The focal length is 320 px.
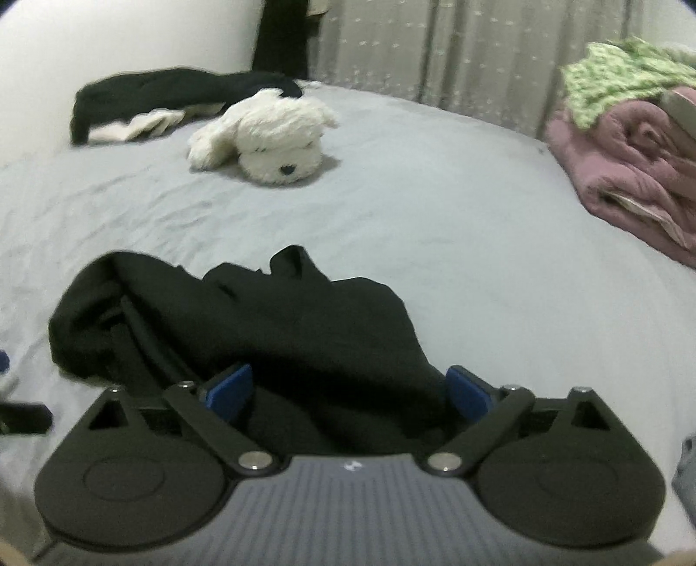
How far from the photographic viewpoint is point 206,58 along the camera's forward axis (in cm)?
149.2

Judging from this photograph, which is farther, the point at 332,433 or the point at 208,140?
the point at 208,140

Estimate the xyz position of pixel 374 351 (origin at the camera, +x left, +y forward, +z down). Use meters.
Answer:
(-0.011, 0.148, 0.028)

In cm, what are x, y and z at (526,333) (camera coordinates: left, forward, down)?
(-15.5, 25.2, 3.9)

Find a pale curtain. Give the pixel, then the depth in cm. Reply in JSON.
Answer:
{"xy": [434, 56], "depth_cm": 161.8}

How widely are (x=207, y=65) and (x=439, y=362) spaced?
2189mm

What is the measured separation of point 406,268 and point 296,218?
135mm

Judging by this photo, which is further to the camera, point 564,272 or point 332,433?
point 564,272

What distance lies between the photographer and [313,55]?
194.1 cm

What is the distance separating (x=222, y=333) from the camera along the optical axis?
150mm

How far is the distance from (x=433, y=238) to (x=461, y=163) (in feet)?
1.04

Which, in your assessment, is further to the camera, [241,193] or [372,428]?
[241,193]

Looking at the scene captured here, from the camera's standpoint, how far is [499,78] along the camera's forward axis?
1.56 meters

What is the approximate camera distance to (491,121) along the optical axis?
1.76m

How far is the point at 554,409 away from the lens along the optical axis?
0.241 feet

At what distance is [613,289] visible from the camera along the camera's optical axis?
0.32 m

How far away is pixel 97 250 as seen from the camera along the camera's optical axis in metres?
0.27

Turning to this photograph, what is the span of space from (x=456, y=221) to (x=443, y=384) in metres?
0.29
